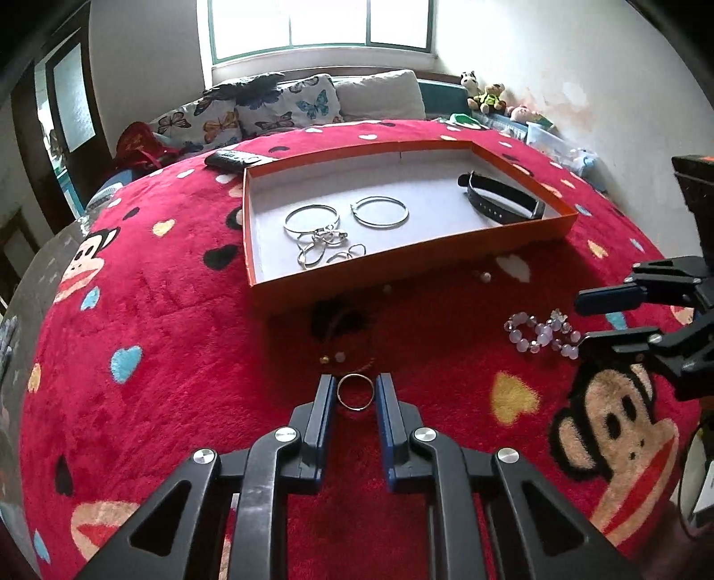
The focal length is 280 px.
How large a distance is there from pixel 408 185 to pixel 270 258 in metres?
0.16

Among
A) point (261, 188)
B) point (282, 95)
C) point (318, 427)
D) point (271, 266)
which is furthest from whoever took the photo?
point (282, 95)

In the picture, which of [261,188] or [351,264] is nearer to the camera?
[351,264]

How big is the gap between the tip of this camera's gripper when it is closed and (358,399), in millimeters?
9

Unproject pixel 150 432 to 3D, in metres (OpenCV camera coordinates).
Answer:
(-0.116, 0.068, 0.110)

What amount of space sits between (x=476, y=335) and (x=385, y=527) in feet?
0.38

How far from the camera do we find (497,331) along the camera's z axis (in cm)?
15.3

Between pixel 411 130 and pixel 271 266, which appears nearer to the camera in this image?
pixel 271 266

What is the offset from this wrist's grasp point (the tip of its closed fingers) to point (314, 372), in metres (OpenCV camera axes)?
(-0.022, -0.002, 0.009)

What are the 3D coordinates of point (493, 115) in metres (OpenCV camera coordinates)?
(0.976, -1.400, 1.428)

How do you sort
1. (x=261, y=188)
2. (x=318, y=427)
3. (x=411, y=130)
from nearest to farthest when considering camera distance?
(x=318, y=427) < (x=261, y=188) < (x=411, y=130)

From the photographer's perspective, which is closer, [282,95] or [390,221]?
[390,221]

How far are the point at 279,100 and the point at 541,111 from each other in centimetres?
171.2

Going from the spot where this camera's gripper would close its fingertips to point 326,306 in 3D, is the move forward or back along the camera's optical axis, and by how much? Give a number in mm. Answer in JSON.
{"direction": "forward", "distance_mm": 36}

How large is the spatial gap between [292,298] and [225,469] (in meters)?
0.11

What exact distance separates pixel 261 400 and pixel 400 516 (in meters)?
0.09

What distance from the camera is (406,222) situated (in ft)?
0.72

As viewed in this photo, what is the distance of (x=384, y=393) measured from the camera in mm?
103

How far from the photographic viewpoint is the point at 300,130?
427mm

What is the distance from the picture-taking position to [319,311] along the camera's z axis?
0.16 m

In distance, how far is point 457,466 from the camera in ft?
0.20

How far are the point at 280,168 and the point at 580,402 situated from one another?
33.6 centimetres

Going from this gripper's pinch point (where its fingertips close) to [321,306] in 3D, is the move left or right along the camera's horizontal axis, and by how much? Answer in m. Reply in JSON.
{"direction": "left", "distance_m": 0.021}

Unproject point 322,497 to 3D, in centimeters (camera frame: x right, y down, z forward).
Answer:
(-1.5, 8.2, 10.0)

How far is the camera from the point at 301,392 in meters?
0.13

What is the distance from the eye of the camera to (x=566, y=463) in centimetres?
9.9

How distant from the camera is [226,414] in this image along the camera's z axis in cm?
12.3
